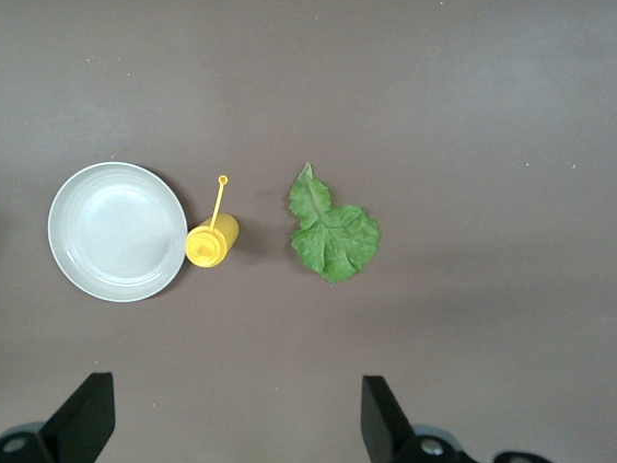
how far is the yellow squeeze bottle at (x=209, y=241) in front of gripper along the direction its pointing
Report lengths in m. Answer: I'd say 0.298 meters.
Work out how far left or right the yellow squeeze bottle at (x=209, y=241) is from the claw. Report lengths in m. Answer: It's 0.051 meters to the left.
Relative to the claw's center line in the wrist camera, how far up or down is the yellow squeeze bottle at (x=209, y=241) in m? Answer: Roughly 0.015 meters up.
